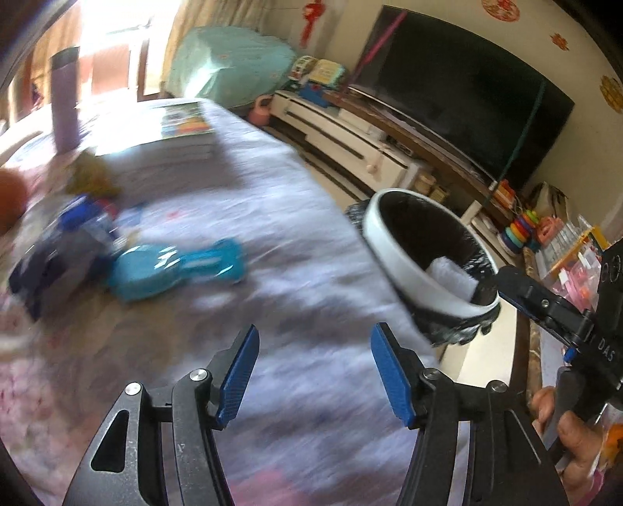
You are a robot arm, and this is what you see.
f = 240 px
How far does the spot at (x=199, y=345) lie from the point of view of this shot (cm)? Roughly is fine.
The z-distance from the camera to the spot at (x=199, y=345) is 13 cm.

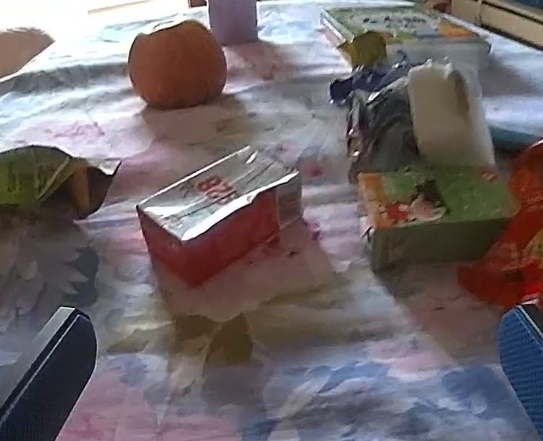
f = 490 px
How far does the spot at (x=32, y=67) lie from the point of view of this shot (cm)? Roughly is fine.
The z-distance from the camera to the spot at (x=32, y=67) is 64 cm.

